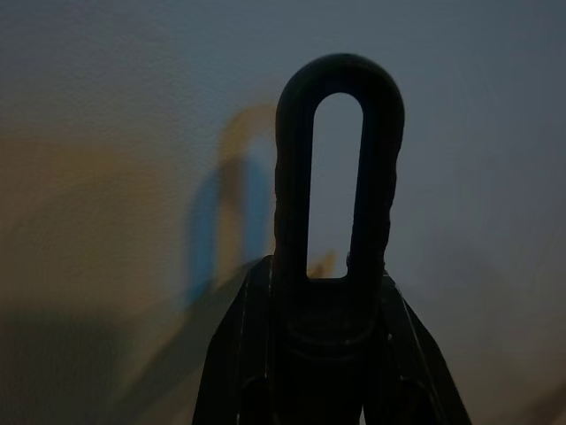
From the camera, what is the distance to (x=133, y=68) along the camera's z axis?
8.5 cm

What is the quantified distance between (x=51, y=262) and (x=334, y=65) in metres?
0.080

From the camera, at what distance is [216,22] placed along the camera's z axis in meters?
0.092

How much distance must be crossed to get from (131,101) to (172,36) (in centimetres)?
1.9

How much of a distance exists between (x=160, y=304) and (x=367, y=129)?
0.076 metres

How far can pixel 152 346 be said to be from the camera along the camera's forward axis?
10.7cm

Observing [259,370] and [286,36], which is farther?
[286,36]

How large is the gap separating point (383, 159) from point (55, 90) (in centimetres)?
7.2

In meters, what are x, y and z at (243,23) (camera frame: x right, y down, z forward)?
(-0.011, -0.050, 0.096)

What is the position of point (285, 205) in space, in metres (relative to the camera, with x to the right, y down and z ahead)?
(0.000, -0.001, 0.067)

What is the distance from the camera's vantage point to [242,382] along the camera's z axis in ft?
0.204

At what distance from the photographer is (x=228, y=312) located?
2.94 inches

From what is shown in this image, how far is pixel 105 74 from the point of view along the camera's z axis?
0.271 feet

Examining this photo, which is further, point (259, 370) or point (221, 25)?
point (221, 25)

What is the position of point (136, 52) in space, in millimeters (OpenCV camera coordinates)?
(-35, -37, 85)

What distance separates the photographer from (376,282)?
2.83 inches

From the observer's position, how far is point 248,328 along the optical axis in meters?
0.069

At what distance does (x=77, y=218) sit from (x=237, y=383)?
0.057 meters

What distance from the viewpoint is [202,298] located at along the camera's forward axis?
11.0 centimetres

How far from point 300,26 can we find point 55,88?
66mm

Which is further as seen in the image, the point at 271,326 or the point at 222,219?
the point at 222,219
